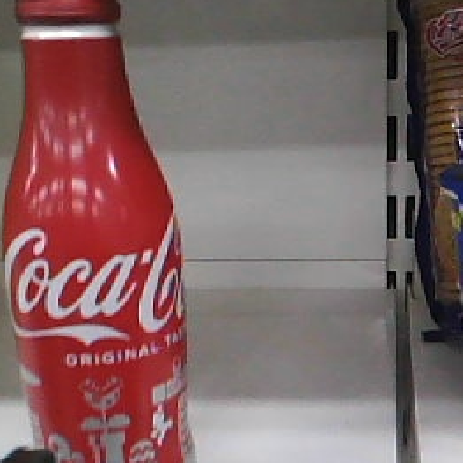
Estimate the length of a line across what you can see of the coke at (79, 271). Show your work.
Actual size ≈ 4.9 cm
Endpoints: (6, 276), (180, 265)
Apparent size = sqrt((180 - 6)^2 + (276 - 265)^2) = 174 px
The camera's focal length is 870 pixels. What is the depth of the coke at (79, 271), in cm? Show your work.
Distance from the camera = focal length * actual size / apparent size = 870 * 4.9 / 174 = 24.5 cm
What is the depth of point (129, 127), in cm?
25.1
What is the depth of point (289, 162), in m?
0.548
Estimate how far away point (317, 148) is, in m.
0.544
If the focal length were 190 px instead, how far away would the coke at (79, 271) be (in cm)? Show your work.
Distance from the camera = focal length * actual size / apparent size = 190 * 4.9 / 174 = 5.4 cm
